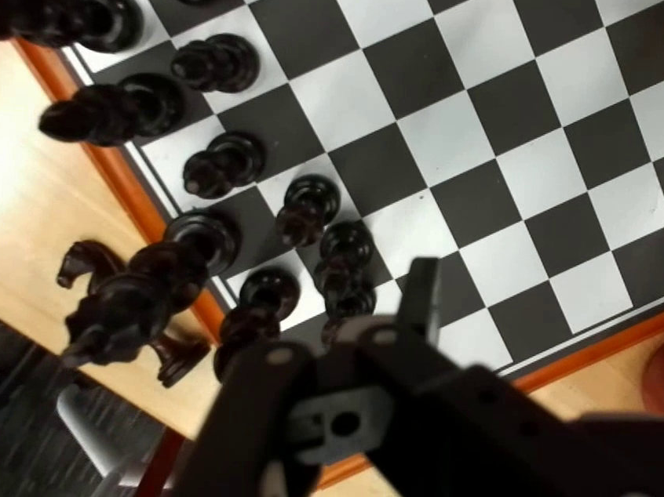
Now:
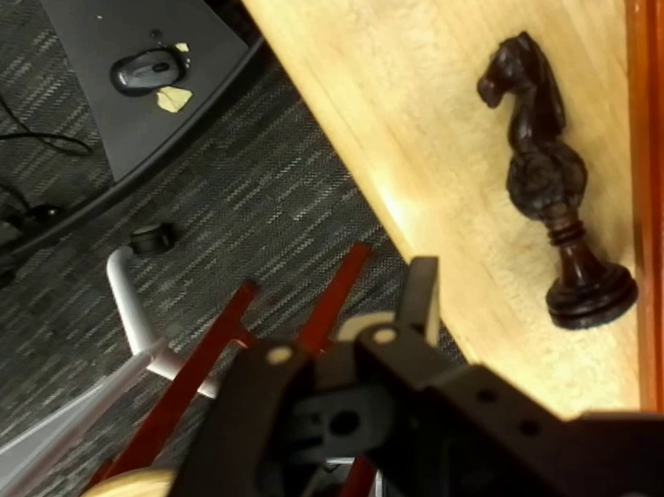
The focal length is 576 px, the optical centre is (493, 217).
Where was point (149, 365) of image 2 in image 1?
[120, 481]
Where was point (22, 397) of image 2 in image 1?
out of view
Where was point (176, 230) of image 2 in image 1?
hidden
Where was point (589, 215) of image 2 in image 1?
[177, 315]
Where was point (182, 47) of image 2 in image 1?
hidden
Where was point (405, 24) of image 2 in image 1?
[18, 253]
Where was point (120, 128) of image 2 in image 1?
hidden
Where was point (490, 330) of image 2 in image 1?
[159, 396]
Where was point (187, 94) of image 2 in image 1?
hidden
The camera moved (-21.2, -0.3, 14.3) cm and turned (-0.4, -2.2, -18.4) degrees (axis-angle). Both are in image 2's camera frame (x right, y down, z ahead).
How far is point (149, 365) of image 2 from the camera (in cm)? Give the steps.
Match in image 1: (120, 481)
Lens distortion: small
Without the rotation = (120, 481) rotated by (0.4, 2.2, 18.4) degrees = (90, 346)
Shift in x = 90 - 149 = -59 px
Pixels from centre = 90 - 493 = -403 px
Depth = (focal length * move right - pixels from centre * move ahead) / shift = (576 * (-21.2) - (-403) * 14.3) / (-59) = (-12211.2 - (-5762.9)) / (-59) = -6448.3 / (-59) = 109.3 cm
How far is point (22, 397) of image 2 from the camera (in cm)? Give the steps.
Match in image 1: out of view, so can't triangulate
Depth by eye ~ 140.4 cm
